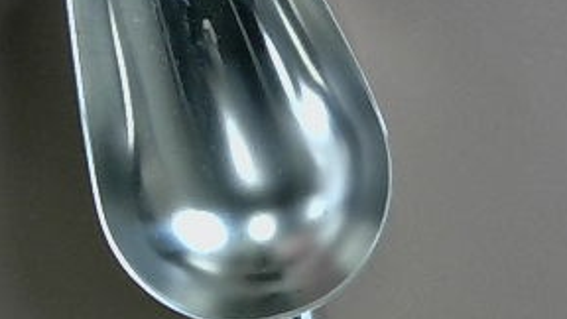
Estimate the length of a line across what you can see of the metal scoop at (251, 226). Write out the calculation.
Real size ≈ 9.0 cm
Endpoints: (114, 251), (388, 203)
Size in pixels = sqrt((388 - 114)^2 + (251 - 203)^2) = 278 px
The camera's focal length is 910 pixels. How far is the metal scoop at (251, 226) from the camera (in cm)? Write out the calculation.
Depth = focal length * real size / size in pixels = 910 * 9.0 / 278 = 29.5 cm
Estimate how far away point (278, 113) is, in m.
0.306
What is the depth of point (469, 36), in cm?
32.8
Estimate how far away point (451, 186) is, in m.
0.343
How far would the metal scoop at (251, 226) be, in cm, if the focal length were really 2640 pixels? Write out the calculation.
Depth = focal length * real size / size in pixels = 2640 * 9.0 / 278 = 85.5 cm
